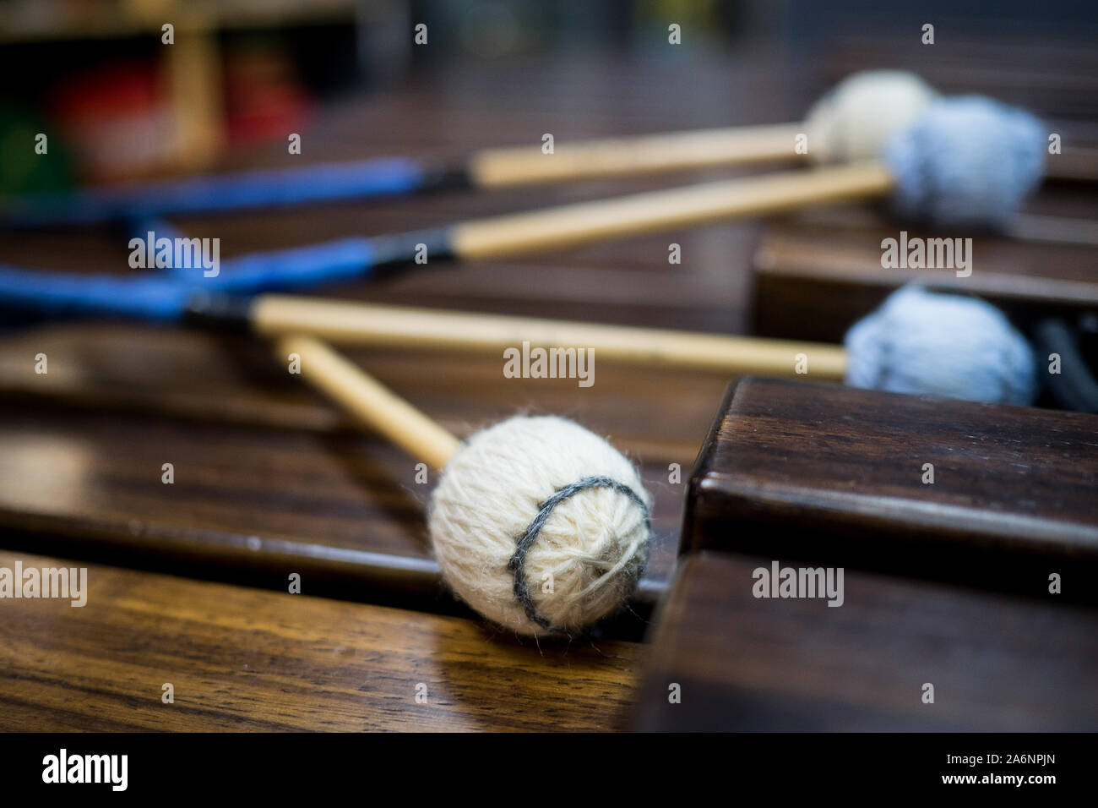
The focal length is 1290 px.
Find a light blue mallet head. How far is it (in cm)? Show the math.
Pixel: (943, 348)
Endpoints: (848, 335), (1035, 364)
Size in pixels = sqrt((1035 - 848)^2 + (364 - 335)^2) = 189 px
Real size ≈ 4.5 cm
Distance from the camera = focal length * real size / size in pixels = 1290 * 4.5 / 189 = 30.7 cm
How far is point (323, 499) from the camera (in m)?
0.311
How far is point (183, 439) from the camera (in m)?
0.341
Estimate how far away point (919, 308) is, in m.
0.312
